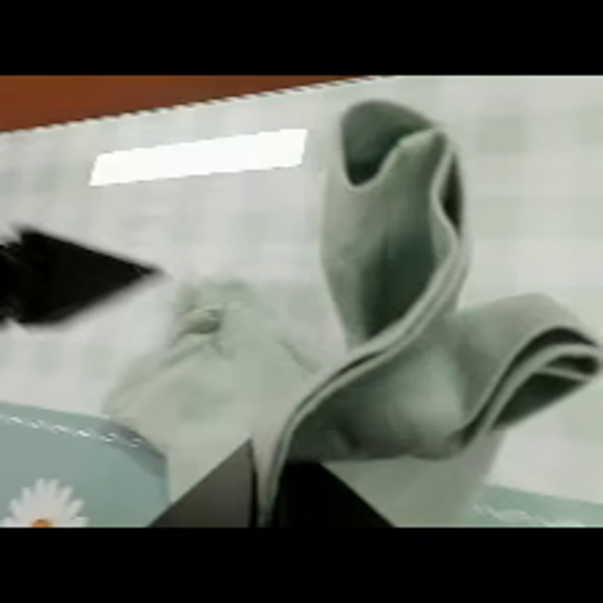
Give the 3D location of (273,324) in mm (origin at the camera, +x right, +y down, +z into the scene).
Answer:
(11, -11, 565)

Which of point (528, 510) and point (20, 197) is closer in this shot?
point (528, 510)

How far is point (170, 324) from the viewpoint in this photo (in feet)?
2.061

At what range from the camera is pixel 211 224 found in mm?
641

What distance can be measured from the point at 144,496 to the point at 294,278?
0.813ft

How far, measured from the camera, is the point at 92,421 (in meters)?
0.636

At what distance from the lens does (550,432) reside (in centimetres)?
43.3

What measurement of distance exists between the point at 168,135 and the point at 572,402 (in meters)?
0.515

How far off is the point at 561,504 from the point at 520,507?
25mm

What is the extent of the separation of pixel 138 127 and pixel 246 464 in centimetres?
66.2

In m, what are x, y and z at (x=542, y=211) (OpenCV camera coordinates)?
(0.220, -0.098, 0.485)

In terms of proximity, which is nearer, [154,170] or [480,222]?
[480,222]

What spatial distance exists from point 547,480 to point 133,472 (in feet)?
1.187

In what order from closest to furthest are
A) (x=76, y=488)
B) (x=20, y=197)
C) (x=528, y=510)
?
(x=528, y=510), (x=76, y=488), (x=20, y=197)

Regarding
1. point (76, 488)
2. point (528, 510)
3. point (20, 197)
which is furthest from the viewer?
point (20, 197)

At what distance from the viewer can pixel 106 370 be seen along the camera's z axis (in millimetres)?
649

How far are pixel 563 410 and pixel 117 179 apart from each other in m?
0.544

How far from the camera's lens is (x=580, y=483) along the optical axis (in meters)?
0.415

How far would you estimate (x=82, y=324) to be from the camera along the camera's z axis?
68.7 cm

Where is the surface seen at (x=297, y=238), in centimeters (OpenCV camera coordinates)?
(3.4, -9.3, 58.4)

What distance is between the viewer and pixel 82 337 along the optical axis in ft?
2.234

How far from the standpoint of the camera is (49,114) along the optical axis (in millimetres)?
826

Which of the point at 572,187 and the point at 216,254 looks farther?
the point at 216,254
